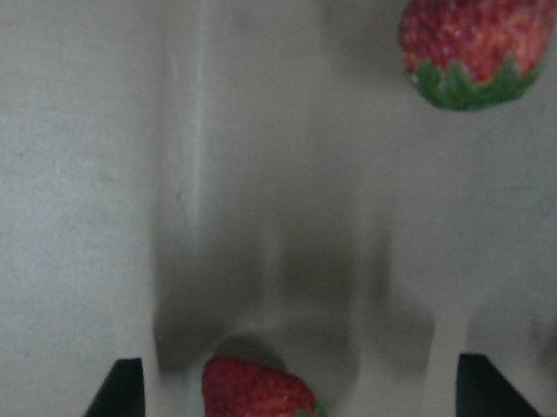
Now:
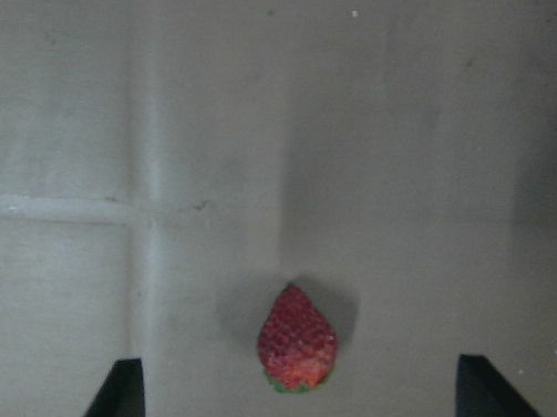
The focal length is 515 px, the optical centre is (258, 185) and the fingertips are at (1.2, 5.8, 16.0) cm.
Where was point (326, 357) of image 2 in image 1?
[548, 10]
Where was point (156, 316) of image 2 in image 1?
[218, 5]
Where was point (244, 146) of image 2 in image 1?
out of view
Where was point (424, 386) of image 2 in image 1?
out of view
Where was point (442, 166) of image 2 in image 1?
out of view
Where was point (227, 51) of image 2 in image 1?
out of view
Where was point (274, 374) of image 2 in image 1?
[446, 54]
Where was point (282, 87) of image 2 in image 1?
out of view
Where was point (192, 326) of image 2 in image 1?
[275, 27]
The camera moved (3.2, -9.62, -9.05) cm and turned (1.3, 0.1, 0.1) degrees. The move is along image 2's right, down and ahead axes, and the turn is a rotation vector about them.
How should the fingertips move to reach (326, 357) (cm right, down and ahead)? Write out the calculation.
In image 1: (548, 10)
Lens distortion: small
Corrected for the turn = (548, 10) rotated by (-1.3, -0.1, -0.1) degrees = (544, 23)
Shift in y = 23 - 357 = -334 px
Pixels from centre = 23 - 185 = -162 px
Depth = (focal length * move down - pixels from centre * move ahead) / shift = (515 * (-9.62) - (-162) * (-9.05)) / (-334) = (-4954.3 - 1466.1) / (-334) = -6420.4 / (-334) = 19.2 cm
Right of the camera = (x - centre x) * depth / focal length = (326 - 258) * 19.2 / 515 = 2.5 cm
Down from the camera = (y - centre y) * depth / focal length = (357 - 185) * 19.2 / 515 = 6.4 cm
From the fingertips = (right, down, depth) - fingertips = (2.5, 6.4, 19.2) - (1.2, 5.8, 16.0) = (1.3, 0.6, 3.2) cm
Between the fingers? no
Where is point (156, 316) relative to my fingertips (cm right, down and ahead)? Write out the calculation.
In image 1: (218, 5)
Lens distortion: small
Corrected for the turn = (218, 5) rotated by (-1.3, -0.1, -0.1) degrees = (217, 18)
Shift in y = 18 - 316 = -298 px
Pixels from centre = 18 - 185 = -167 px
Depth = (focal length * move down - pixels from centre * move ahead) / shift = (515 * (-9.62) - (-167) * (-9.05)) / (-298) = (-4954.3 - 1511.35) / (-298) = -6465.65 / (-298) = 21.7 cm
Right of the camera = (x - centre x) * depth / focal length = (156 - 258) * 21.7 / 515 = -4.3 cm
Down from the camera = (y - centre y) * depth / focal length = (316 - 185) * 21.7 / 515 = 5.5 cm
From the fingertips = (right, down, depth) - fingertips = (-4.3, 5.5, 21.7) - (1.2, 5.8, 16.0) = (-5.5, -0.3, 5.7) cm
Between the fingers? no
